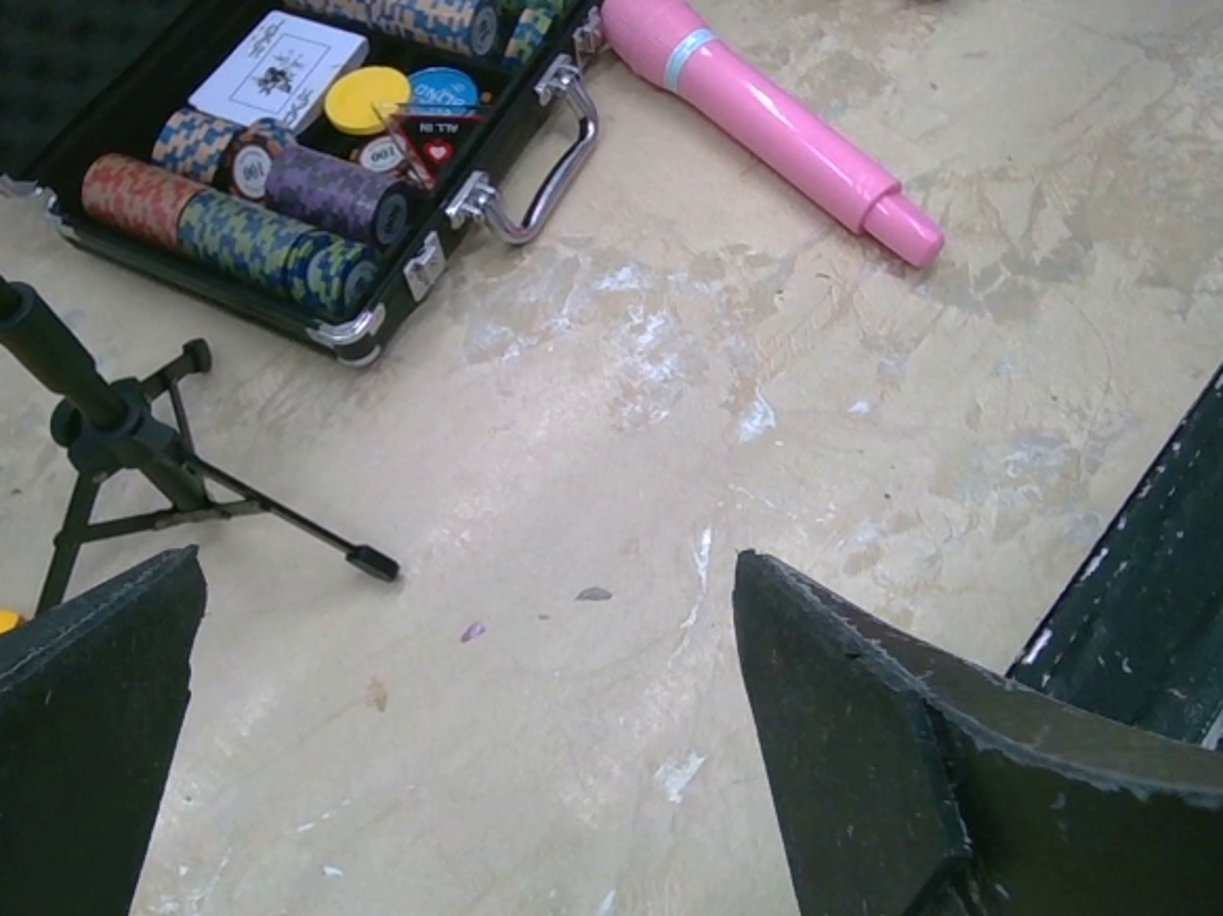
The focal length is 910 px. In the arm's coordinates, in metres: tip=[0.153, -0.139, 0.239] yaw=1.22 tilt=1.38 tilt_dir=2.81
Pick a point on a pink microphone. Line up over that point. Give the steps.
Pink microphone: pixel (654, 28)
Spot straight below the gripper: (565, 788)
Error right in the picture ≈ 0.065 m
Error up in the picture ≈ 0.382 m
Picture right, in the arm's axes = (cos(yaw), sin(yaw)) = (cos(1.22), sin(1.22)) = (0.344, 0.939)
Picture up, in the arm's axes = (-sin(yaw), cos(yaw)) = (-0.939, 0.344)
Move = error right * picture right + error up * picture up = 0.065 * (0.344, 0.939) + 0.382 * (-0.939, 0.344) = (-0.336, 0.192) m
Target = tip + move = (0.153, -0.139) + (-0.336, 0.192) = (-0.183, 0.053) m
Distance to move = sqrt((-0.336)^2 + 0.192^2) = 0.387 m
Lined up before moving (within 0.02 m)? 0.387 >= 0.02, so no
